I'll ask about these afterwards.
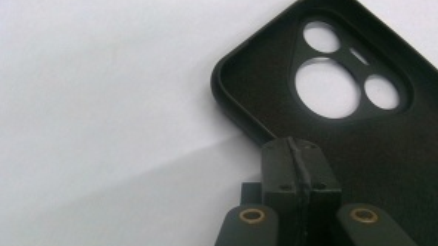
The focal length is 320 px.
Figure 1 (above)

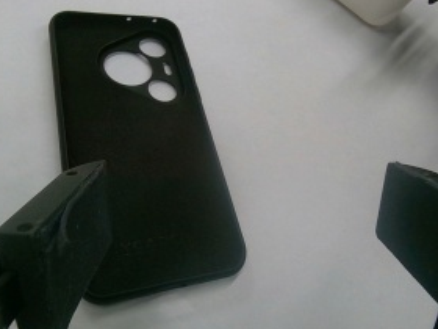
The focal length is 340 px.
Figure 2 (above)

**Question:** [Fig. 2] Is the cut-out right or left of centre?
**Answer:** left

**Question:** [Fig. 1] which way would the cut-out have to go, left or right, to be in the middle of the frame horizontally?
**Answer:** left

